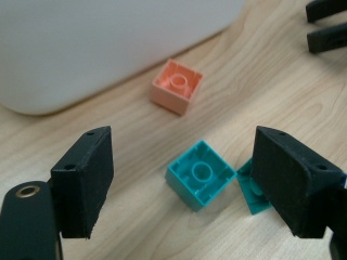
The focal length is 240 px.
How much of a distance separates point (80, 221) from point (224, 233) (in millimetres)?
109

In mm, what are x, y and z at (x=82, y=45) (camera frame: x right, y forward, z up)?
(-53, 135, 49)

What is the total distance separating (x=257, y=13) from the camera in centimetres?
28.7

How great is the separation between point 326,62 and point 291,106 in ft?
0.29

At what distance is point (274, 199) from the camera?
0.09 metres

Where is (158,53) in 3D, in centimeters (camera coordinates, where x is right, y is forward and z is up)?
(-1.2, 19.3, 6.3)

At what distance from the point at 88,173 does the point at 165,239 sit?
3.62 inches

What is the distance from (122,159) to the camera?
0.541 feet

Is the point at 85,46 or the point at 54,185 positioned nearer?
the point at 54,185

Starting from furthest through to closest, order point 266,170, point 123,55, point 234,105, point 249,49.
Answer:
1. point 249,49
2. point 234,105
3. point 123,55
4. point 266,170

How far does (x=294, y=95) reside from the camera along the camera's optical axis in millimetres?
227

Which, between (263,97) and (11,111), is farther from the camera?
(263,97)

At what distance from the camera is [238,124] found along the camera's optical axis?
0.650 ft

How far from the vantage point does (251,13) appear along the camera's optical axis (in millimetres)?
286

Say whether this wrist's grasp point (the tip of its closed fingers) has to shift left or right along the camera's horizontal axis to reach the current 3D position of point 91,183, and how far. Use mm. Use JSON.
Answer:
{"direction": "left", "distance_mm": 30}

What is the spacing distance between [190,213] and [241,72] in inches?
5.69

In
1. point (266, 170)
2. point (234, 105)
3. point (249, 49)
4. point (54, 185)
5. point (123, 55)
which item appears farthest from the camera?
point (249, 49)

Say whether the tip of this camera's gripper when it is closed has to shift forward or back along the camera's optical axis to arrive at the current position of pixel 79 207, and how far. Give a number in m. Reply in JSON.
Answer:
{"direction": "back", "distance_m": 0.044}

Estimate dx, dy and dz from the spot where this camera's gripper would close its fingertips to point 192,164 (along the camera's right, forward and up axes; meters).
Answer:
(0.009, 0.043, -0.016)

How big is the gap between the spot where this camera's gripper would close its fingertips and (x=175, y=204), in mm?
59

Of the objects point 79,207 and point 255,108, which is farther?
point 255,108

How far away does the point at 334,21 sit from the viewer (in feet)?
1.00

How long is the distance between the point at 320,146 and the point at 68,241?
20.1 cm

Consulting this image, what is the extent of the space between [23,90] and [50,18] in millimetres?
49

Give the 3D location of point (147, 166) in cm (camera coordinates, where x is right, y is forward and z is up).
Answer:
(-1.9, 16.6, -2.6)

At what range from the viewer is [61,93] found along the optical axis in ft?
0.50

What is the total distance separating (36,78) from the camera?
13.1 centimetres
